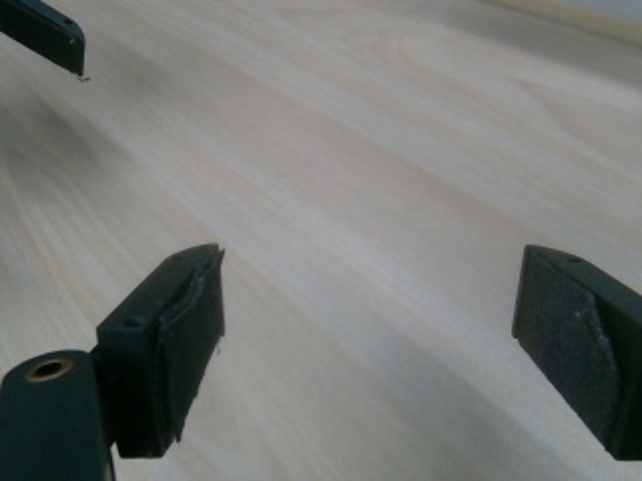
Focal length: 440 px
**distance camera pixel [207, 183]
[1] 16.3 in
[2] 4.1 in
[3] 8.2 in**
[3] 8.2 in

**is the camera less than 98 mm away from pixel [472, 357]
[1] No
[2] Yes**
[1] No

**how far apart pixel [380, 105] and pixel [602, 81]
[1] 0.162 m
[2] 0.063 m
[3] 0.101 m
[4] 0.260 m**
[3] 0.101 m

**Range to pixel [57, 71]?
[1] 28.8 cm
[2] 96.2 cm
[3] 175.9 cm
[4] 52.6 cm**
[1] 28.8 cm

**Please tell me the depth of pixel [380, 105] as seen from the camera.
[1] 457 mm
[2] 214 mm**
[2] 214 mm

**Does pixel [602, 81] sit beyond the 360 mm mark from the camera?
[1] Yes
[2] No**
[2] No

